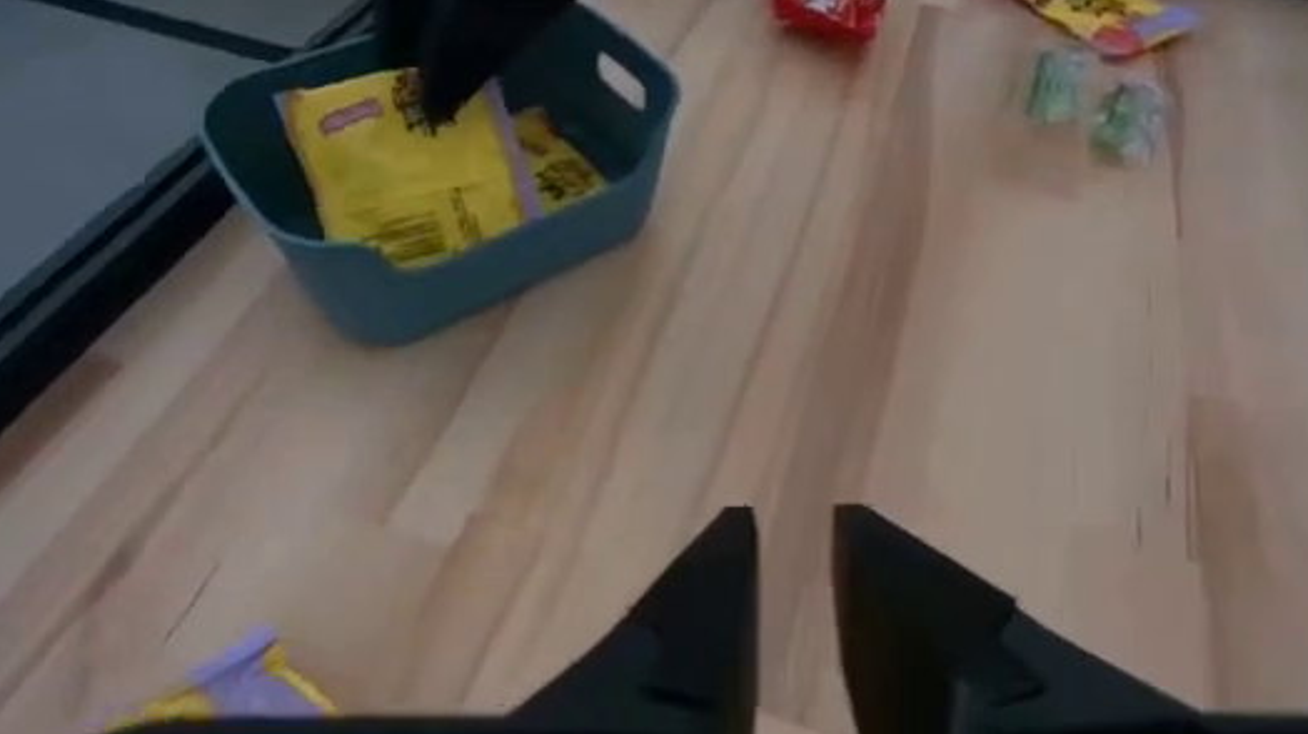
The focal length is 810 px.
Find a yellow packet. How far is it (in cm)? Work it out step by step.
Location: (418, 185)
Edges: (315, 193), (508, 125)
Apparent span = sqrt((508 - 315)^2 + (193 - 125)^2) = 205 px
Real span ≈ 7.3 cm
Depth = focal length * real span / apparent span = 810 * 7.3 / 205 = 28.8 cm
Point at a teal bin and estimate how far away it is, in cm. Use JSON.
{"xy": [390, 305], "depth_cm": 27.3}
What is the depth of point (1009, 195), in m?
0.370
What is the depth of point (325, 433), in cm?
26.9
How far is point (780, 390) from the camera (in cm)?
29.3
